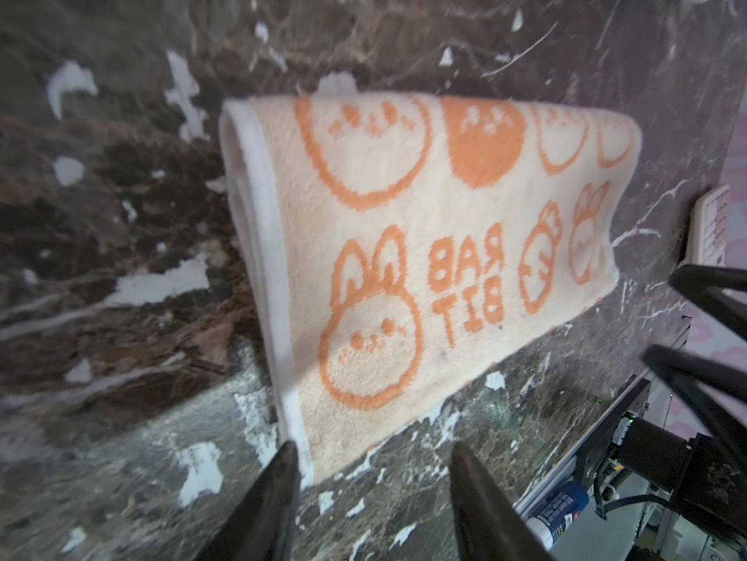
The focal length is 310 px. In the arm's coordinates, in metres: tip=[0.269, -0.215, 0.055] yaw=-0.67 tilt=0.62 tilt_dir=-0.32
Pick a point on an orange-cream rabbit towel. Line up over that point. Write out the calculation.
Orange-cream rabbit towel: pixel (423, 213)
Going straight down, the gripper lands at: (328, 410)
Offset right in the picture ≈ 0.044 m
Offset up in the picture ≈ 0.065 m
Picture right, in the arm's axes = (cos(yaw), sin(yaw)) = (cos(-0.67), sin(-0.67)) = (0.784, -0.621)
Picture up, in the arm's axes = (-sin(yaw), cos(yaw)) = (0.621, 0.784)
Move = offset right · picture right + offset up · picture up = 0.044 · (0.784, -0.621) + 0.065 · (0.621, 0.784) = (0.075, 0.024) m
Target = tip + move = (0.269, -0.215) + (0.075, 0.024) = (0.344, -0.191) m
Distance to move = √(0.075² + 0.024²) = 0.079 m
Lined up already (within 0.02 m)? 0.079 ≥ 0.02, so no
